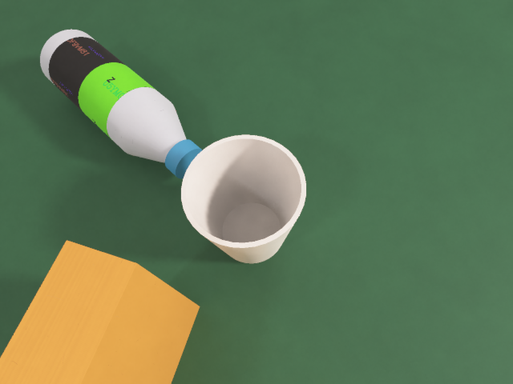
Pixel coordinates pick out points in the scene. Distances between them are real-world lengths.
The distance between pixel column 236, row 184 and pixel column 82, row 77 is 16.1 centimetres.
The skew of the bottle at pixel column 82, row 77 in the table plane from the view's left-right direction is 44°.
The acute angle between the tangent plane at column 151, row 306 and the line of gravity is 0°.
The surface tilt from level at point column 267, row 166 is 82°.
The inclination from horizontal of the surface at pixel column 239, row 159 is 82°.
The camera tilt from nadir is 25°.
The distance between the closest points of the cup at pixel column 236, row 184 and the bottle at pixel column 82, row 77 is 3.5 centimetres.
